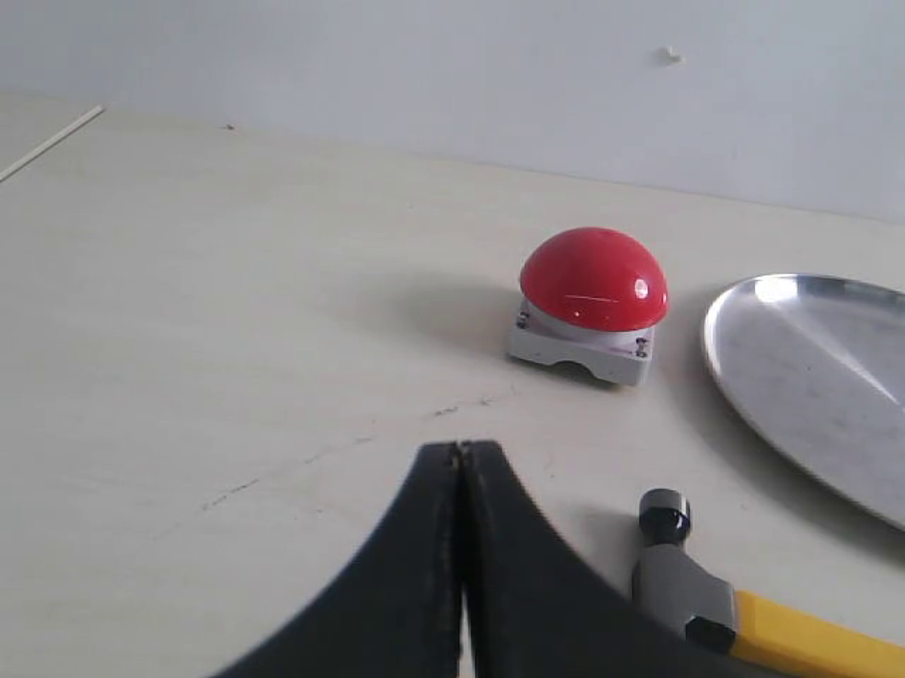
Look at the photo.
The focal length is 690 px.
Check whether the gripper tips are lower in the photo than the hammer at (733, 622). No.
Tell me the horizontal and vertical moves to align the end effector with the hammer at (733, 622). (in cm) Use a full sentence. For a straight-on approach to the hammer at (733, 622), shift the end effector 10.7 cm right and 13.6 cm down.
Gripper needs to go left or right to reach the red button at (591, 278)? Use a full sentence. To center on the red button at (591, 278), the arm must translate right.
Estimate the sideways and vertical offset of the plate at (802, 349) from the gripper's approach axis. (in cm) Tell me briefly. The gripper should go 24.1 cm right and 12.5 cm down.
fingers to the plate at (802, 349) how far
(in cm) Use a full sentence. Distance from the claw tips to the plate at (802, 349) is estimated at 43.6 cm.
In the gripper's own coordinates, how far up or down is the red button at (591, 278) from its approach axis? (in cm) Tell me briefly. Move 5.6 cm down.
